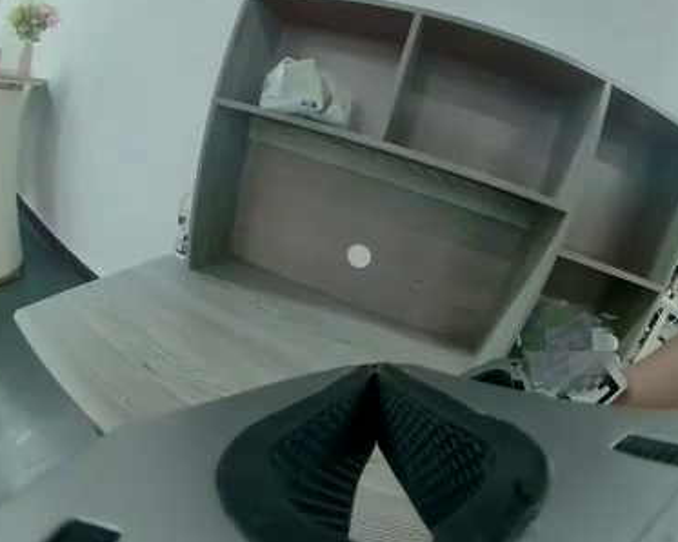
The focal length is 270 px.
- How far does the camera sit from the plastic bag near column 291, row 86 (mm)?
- 371 mm
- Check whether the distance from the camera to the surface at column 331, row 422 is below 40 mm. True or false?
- false
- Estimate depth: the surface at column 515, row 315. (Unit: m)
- 0.417 m
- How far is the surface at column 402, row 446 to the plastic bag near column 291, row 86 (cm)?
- 45.9 cm
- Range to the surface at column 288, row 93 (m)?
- 0.374 m
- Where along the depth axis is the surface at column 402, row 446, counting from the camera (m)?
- 0.090 m
